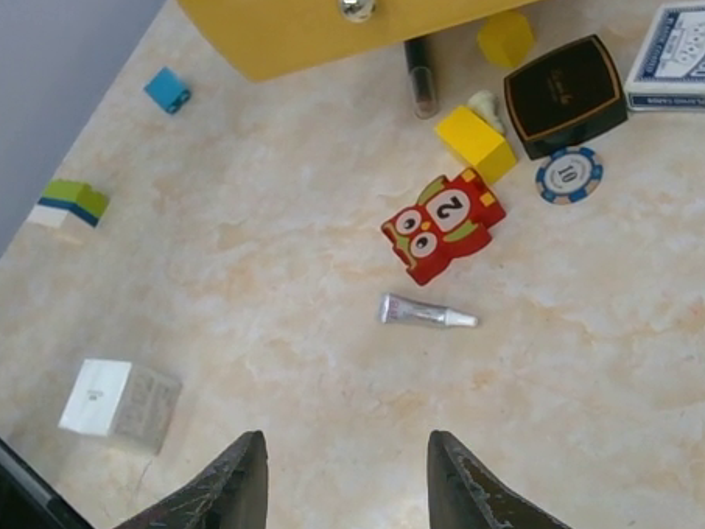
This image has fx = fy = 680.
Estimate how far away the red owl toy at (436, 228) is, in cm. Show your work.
Real span ≈ 6.8 cm
Edge pixels: (398, 254), (491, 192)
Span in pixels = √((491 - 398)² + (254 - 192)²) = 112 px
Distance from the camera = focal length · real span / span in pixels = 680 · 6.8 / 112 = 41.3 cm
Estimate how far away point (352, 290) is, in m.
0.456
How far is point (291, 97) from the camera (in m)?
0.577
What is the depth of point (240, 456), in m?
0.121
